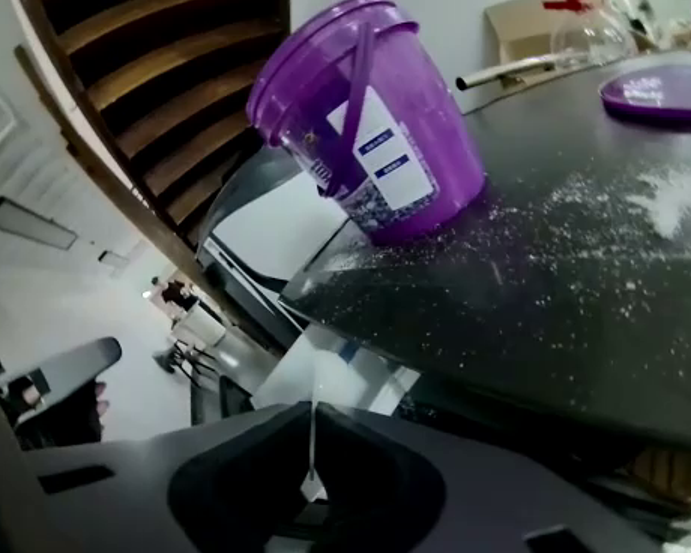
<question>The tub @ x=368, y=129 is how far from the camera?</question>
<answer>About 13.4 cm.</answer>
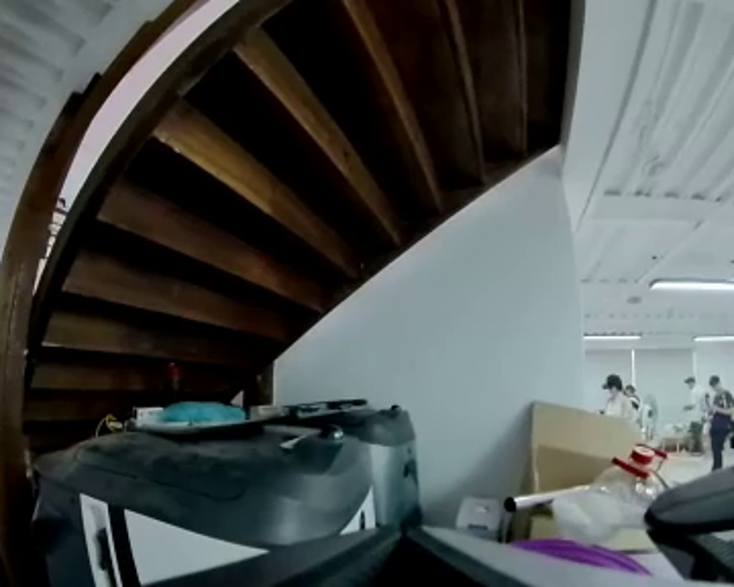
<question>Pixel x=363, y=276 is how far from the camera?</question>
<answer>About 166.3 cm.</answer>
